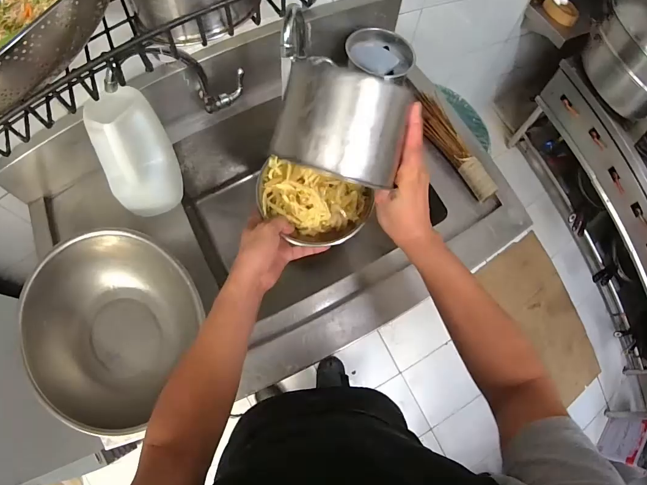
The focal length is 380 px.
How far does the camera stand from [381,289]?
702 mm

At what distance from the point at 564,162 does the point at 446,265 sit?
1.475 metres

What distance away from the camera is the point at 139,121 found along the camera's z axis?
0.507 meters

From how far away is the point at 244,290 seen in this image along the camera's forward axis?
18.49 inches

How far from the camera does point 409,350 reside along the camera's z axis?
1.435 m

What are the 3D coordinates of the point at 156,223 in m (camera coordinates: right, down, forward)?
(-0.329, -0.035, 0.692)

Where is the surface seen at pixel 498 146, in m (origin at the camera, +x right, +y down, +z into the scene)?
(0.875, -0.449, 1.659)

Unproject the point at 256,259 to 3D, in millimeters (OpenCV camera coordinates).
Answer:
(-87, 23, 483)

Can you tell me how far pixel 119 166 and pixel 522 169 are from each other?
175.0 cm

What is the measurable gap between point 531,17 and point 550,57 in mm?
609

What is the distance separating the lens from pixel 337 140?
1.334ft

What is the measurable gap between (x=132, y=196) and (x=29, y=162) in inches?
14.67

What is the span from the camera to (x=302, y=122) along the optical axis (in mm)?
399

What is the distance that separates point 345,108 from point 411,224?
16.0 cm

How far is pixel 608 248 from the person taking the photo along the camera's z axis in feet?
4.366

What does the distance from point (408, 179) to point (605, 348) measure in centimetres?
166.9

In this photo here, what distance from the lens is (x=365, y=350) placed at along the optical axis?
56.48 inches

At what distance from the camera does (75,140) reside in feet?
1.934
